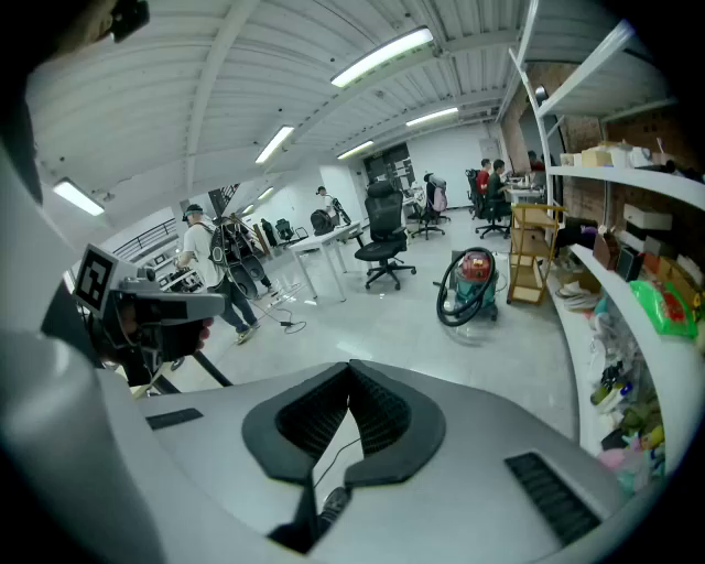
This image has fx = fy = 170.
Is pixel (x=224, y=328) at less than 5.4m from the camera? yes
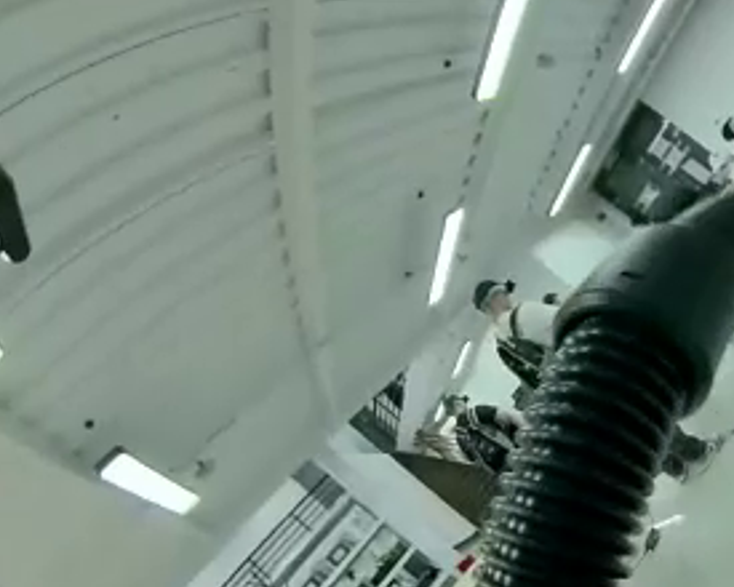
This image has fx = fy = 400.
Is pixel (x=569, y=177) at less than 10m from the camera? yes
